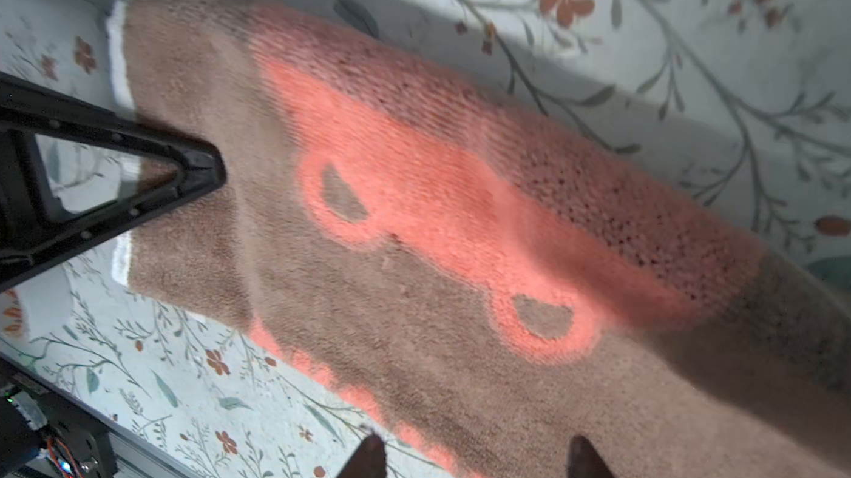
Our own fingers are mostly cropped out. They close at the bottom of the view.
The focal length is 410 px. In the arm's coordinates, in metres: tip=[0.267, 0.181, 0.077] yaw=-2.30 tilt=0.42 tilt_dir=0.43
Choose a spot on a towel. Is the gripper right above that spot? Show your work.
Towel: at (511, 296)
Going straight down, the gripper lands at: (531, 334)
Error right in the picture ≈ -0.006 m
Error up in the picture ≈ 0.013 m
Picture right, in the arm's axes = (cos(yaw), sin(yaw)) = (cos(-2.30), sin(-2.30)) = (-0.666, -0.746)
Picture up, in the arm's axes = (-sin(yaw), cos(yaw)) = (0.746, -0.666)
Move = error right · picture right + error up · picture up = -0.006 · (-0.666, -0.746) + 0.013 · (0.746, -0.666) = (0.014, -0.004) m
Target = tip + move = (0.267, 0.181) + (0.014, -0.004) = (0.281, 0.177) m
Distance to move = √(0.014² + (-0.004)²) = 0.015 m
Lined up (within 0.02 m)? 0.015 < 0.02, so yes
